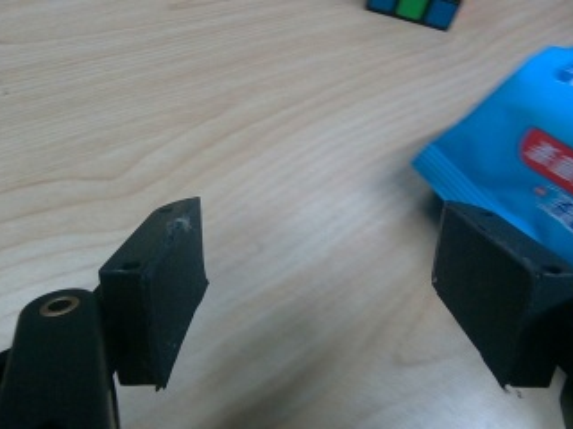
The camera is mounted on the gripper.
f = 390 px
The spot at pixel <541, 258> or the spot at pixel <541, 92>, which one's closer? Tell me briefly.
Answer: The spot at pixel <541, 258>, I think.
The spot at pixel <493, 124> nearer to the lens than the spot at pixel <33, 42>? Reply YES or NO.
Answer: YES
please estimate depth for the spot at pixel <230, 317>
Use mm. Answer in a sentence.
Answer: I'd estimate 132 mm.
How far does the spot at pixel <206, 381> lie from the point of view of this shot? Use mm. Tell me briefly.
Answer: Roughly 120 mm.
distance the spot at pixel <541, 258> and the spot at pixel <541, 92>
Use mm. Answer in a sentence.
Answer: My estimate is 80 mm.
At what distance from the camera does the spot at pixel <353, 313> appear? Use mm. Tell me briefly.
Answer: Around 137 mm.
